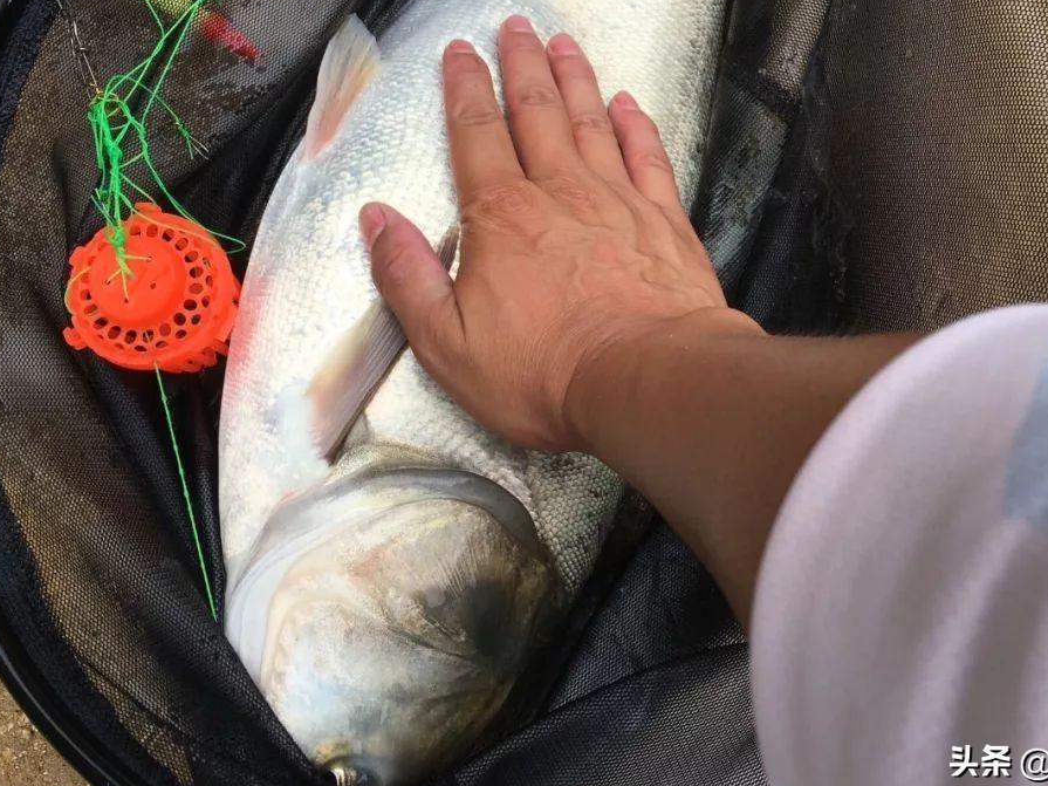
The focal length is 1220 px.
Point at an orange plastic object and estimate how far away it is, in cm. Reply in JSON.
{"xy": [153, 295], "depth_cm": 50.7}
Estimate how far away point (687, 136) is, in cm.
61.8
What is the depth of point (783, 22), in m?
0.638
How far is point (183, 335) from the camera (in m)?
0.527
